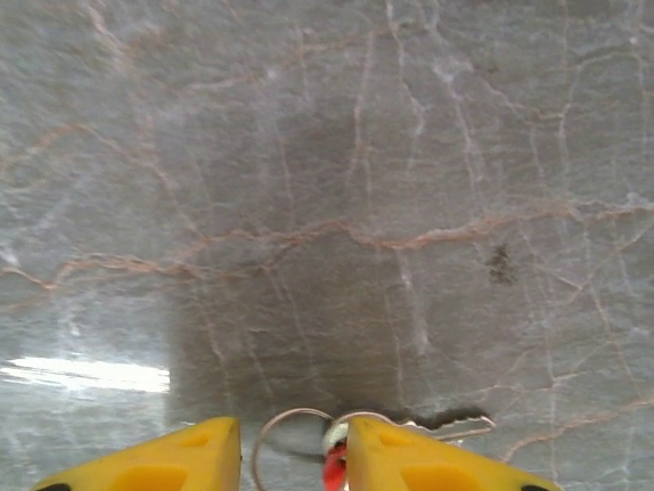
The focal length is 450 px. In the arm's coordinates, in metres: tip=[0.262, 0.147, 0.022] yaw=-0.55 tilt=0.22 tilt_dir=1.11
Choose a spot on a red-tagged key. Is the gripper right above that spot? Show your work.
Red-tagged key: at (332, 479)
Going straight down, the gripper lands at: (296, 413)
Error right in the picture ≈ 0.009 m
Error up in the picture ≈ -0.016 m
Picture right, in the arm's axes = (cos(yaw), sin(yaw)) = (cos(-0.55), sin(-0.55)) = (0.853, -0.523)
Picture up, in the arm's axes = (-sin(yaw), cos(yaw)) = (0.523, 0.853)
Move = error right × picture right + error up × picture up = 0.009 × (0.853, -0.523) + (-0.016) × (0.523, 0.853) = (-0.001, -0.018) m
New position = tip + move = (0.262, 0.147) + (-0.001, -0.018) = (0.261, 0.129) m
Distance to move = √((-0.001)² + (-0.018)²) = 0.018 m
Lined up (within 0.02 m)? 0.018 < 0.02, so yes
